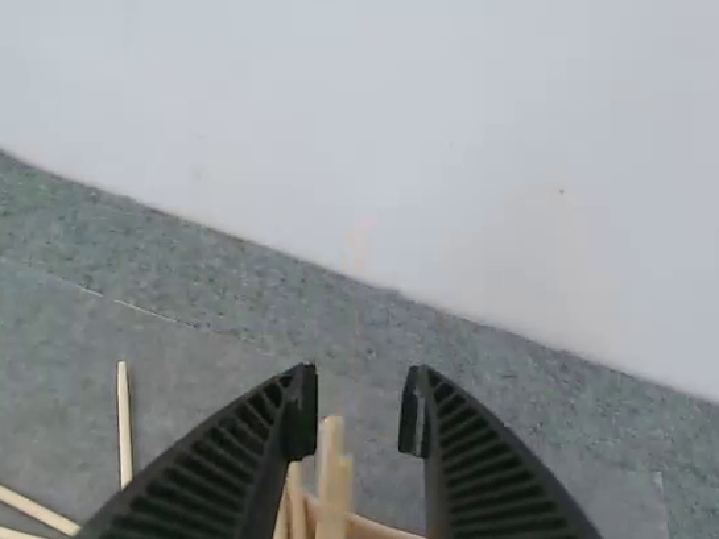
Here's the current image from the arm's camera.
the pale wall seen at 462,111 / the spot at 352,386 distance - 19.2cm
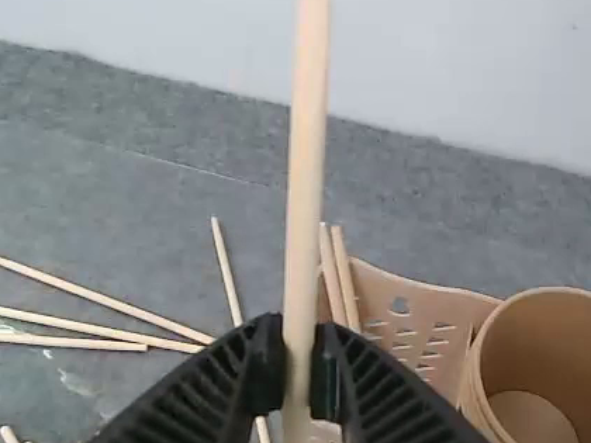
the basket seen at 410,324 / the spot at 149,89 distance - 36.1cm
